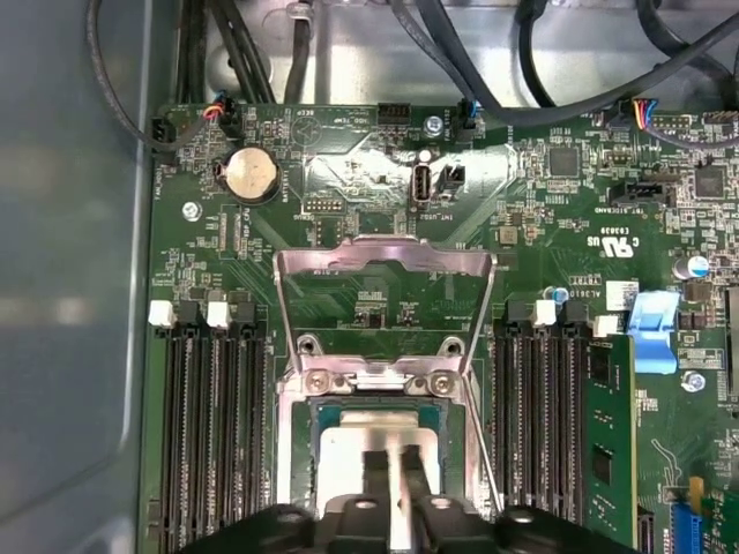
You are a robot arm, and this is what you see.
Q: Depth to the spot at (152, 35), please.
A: 179 millimeters
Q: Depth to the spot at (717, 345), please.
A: 175 millimeters
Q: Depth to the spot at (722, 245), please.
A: 178 millimeters
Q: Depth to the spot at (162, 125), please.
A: 171 millimeters
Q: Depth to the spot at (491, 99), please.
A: 157 millimeters
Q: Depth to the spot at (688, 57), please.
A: 167 millimeters
